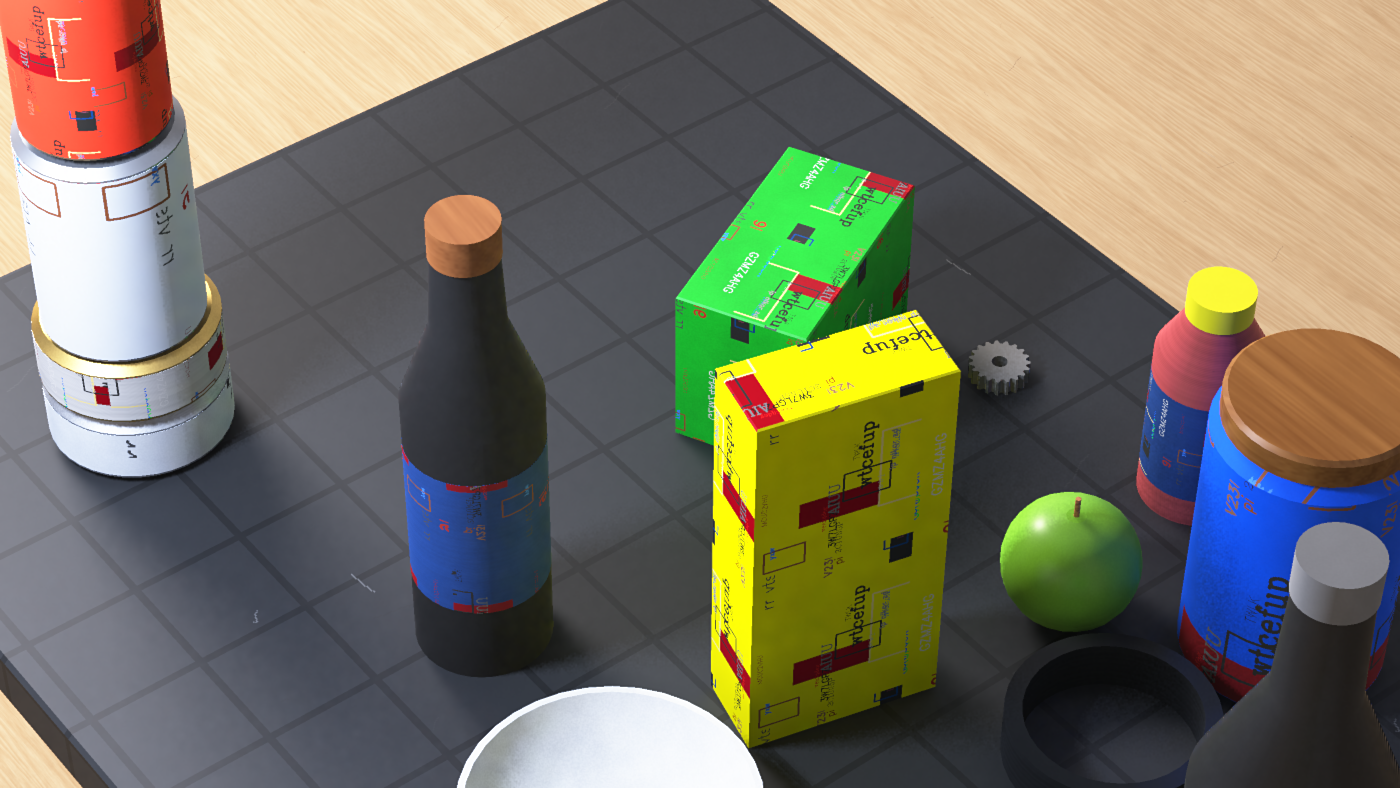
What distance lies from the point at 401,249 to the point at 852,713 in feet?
1.206

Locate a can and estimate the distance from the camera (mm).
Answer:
[115, 246], 1445 mm

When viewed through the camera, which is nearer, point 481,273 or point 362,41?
point 481,273

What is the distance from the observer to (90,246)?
1.444 metres

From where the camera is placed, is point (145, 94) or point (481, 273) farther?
point (145, 94)

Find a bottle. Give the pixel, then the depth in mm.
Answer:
[475, 459], 1366 mm

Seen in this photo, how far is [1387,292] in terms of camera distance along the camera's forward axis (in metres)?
2.754

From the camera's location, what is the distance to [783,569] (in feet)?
4.460

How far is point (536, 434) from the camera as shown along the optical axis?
137.8cm

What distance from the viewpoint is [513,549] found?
4.618ft

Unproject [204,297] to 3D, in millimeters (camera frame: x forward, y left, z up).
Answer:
(1509, 220, 43)

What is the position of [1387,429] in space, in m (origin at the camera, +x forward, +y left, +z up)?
(1.353, -0.274, -0.014)

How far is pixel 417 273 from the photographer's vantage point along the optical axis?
164.7 centimetres

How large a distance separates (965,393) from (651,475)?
0.513 feet

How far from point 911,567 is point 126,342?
36.1 centimetres

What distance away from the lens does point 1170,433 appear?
149.5cm

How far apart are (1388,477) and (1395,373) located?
0.157 ft

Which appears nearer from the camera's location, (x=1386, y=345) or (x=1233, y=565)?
(x=1233, y=565)

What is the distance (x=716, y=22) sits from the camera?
5.891 ft
